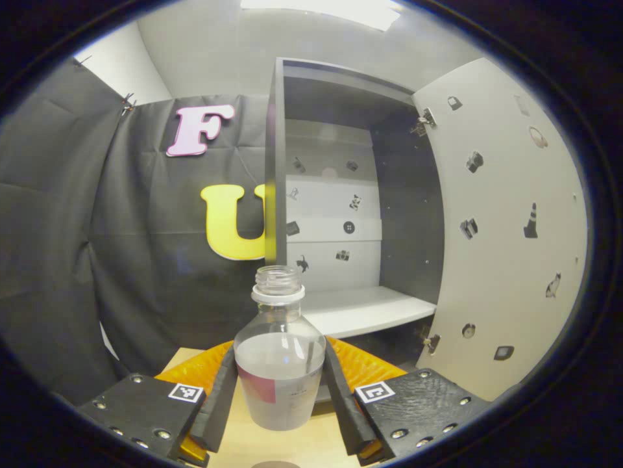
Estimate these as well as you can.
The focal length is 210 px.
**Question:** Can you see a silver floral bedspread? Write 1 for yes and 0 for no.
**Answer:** 0

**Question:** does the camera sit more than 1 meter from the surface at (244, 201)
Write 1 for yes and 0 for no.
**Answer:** 0

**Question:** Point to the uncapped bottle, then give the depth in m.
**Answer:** (279, 363), 0.093 meters

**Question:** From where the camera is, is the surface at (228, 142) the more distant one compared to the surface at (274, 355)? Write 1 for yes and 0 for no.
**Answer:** 1

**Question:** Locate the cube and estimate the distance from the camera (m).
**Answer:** I'd need a view that shows the cube, and this one doesn't.

